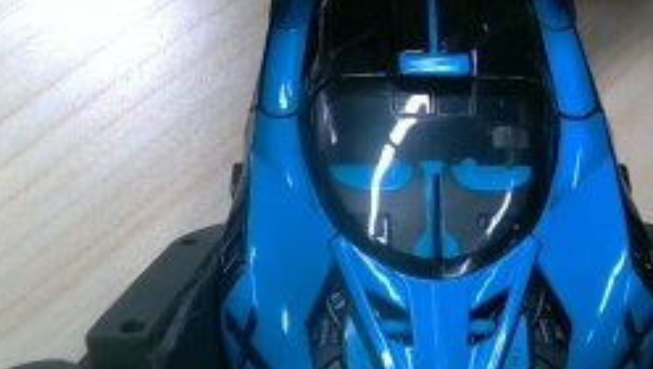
> distance from the point at 480,35 to the blue toy car at 435,264? No need to be exact. Reply in plain English.
~0.04 m
> From where this photo was taken, how far away is the point at 480,35? No need to be exact. Reply in plain English.
Maybe 0.09 m.
> How much more remote from the camera is the point at 180,51 than the point at 114,317? No need to be exact. Reply in plain English.
0.08 m more distance.
> If I drew a straight line from the point at 114,317 to the point at 643,249, how long would it be? No need to be exact. Reply in plain English.
approx 0.07 m
> how far is the point at 443,365 from the point at 180,51 in real life
No need to be exact. Reply in plain English.
Around 0.11 m.
> Looking at this photo, what's the depth of the blue toy car at 435,264? No need to be exact. Reply in plain English.
That's 0.08 m.
> What is the distance between the camera and the point at 443,365? No need to be exact. Reply in plain English.
0.07 m, roughly.
